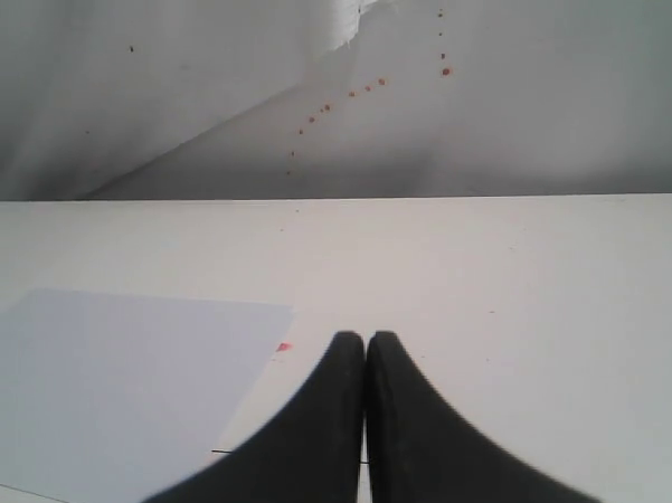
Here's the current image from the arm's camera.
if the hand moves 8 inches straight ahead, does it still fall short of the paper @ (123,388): Yes
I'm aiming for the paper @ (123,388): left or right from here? left
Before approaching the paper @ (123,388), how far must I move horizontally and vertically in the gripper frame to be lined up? 7.2 inches to the left, 7.3 inches down
